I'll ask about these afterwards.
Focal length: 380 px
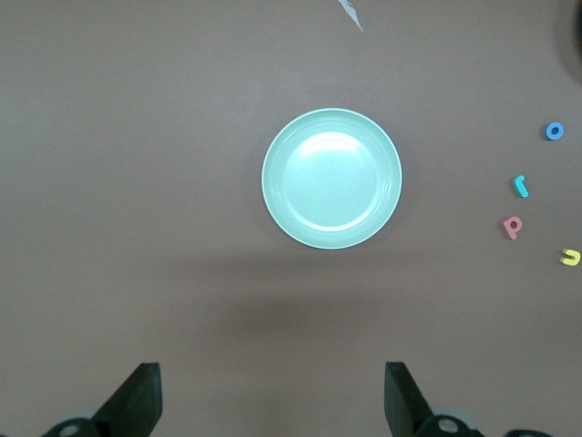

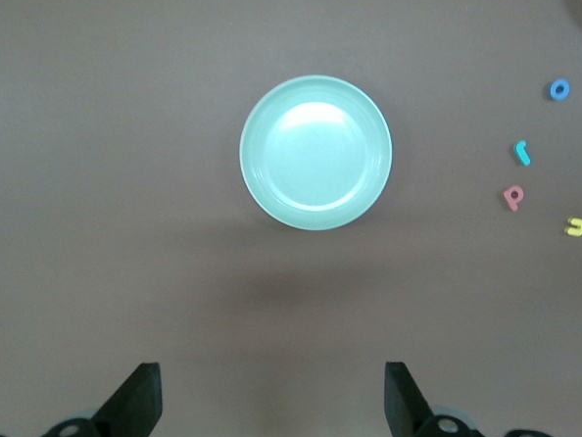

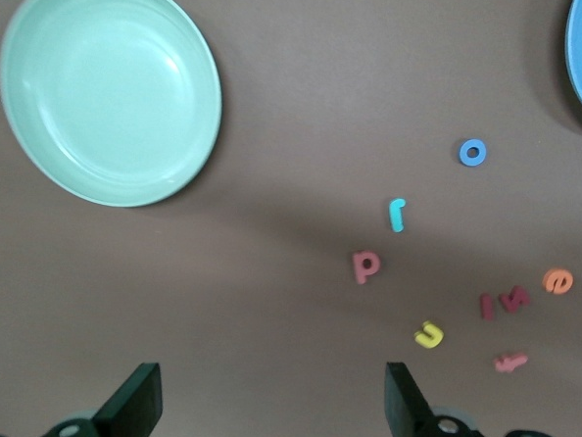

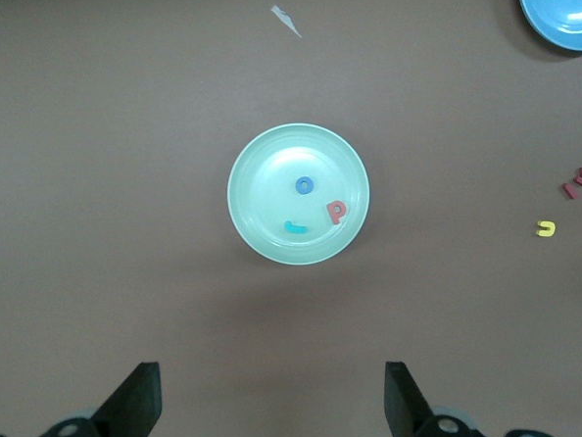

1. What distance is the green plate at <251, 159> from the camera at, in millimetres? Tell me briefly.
About 539 millimetres from the camera.
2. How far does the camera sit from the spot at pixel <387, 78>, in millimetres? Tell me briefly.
Roughly 537 millimetres from the viewpoint.
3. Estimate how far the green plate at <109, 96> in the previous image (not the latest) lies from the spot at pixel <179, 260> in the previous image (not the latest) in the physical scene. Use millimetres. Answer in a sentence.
That's roughly 172 millimetres.
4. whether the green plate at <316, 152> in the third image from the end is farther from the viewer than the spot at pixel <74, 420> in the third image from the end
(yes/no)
Yes.
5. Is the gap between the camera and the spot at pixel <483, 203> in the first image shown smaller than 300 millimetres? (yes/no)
No.
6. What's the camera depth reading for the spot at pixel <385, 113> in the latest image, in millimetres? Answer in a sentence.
The camera is 544 millimetres from the spot at pixel <385, 113> in the latest image.
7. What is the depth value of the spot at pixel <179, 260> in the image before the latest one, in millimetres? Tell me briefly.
400 millimetres from the camera.
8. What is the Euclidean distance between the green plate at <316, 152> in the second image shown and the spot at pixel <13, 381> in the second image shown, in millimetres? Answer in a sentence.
My estimate is 593 millimetres.
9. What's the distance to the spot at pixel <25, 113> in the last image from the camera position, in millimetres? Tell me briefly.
535 millimetres or so.
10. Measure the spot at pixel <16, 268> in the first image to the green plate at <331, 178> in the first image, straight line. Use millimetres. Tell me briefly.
Best guess: 504 millimetres.
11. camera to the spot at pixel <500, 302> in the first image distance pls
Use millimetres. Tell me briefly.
Looks like 581 millimetres.
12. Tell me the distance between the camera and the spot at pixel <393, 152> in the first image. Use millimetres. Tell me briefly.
Roughly 534 millimetres.
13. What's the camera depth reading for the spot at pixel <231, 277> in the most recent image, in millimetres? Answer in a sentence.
It's about 573 millimetres away.
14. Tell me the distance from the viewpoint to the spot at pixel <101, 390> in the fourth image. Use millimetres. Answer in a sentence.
It's 595 millimetres away.
